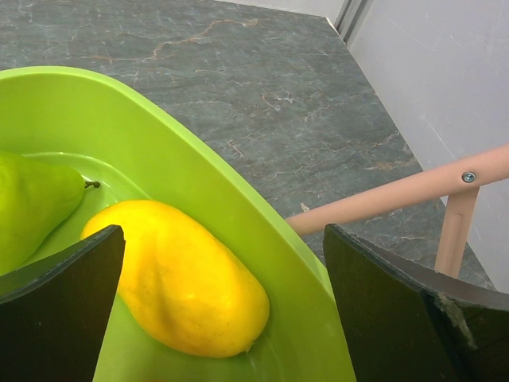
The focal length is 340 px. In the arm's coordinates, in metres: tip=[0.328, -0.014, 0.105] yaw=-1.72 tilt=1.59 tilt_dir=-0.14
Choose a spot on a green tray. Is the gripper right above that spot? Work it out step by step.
Green tray: pixel (51, 113)
Going straight down, the gripper lands at: (211, 268)
Offset right in the picture ≈ -0.113 m
Offset up in the picture ≈ 0.106 m
Picture right, in the arm's axes = (cos(yaw), sin(yaw)) = (cos(-1.72), sin(-1.72)) = (-0.149, -0.989)
Picture up, in the arm's axes = (-sin(yaw), cos(yaw)) = (0.989, -0.149)
Move = offset right × picture right + offset up × picture up = -0.113 × (-0.149, -0.989) + 0.106 × (0.989, -0.149) = (0.122, 0.096) m
Target = tip + move = (0.328, -0.014) + (0.122, 0.096) = (0.450, 0.082) m
Distance to move = √(0.122² + 0.096²) = 0.155 m
Lined up (within 0.02 m)? 0.155 ≥ 0.02, so no
